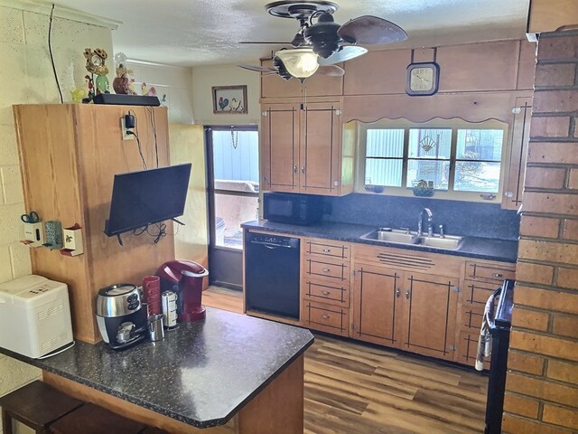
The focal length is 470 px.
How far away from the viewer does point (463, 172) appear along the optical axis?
3979 mm

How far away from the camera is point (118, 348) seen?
7.47ft

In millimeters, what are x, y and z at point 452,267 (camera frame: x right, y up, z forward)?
(1246, -383, 3576)

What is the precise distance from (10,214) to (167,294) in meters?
0.89

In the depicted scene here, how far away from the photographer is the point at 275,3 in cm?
237

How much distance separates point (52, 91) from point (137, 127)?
0.49 metres

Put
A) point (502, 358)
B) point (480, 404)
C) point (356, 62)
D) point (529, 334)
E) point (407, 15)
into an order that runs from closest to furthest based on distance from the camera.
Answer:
1. point (529, 334)
2. point (502, 358)
3. point (407, 15)
4. point (480, 404)
5. point (356, 62)

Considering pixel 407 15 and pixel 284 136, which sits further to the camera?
pixel 284 136

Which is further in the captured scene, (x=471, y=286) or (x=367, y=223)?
(x=367, y=223)

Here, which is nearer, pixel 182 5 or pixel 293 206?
pixel 182 5

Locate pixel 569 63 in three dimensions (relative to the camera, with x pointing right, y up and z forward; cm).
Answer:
(90, 49, 151)

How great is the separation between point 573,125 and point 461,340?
2480mm

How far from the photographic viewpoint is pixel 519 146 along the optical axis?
3.40 meters

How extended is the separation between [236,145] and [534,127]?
13.1ft

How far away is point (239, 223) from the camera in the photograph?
5.45 m

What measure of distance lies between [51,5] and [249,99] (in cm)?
264

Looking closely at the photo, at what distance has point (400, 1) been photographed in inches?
94.3

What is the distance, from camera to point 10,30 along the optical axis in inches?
90.0

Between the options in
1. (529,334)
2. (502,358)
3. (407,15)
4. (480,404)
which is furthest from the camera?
(480,404)

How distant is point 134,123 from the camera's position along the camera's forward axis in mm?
2449

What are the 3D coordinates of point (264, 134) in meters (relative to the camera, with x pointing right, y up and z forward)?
(-0.24, 0.79, 4.45)

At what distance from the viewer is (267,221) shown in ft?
15.0

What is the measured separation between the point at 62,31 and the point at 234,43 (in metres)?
1.42
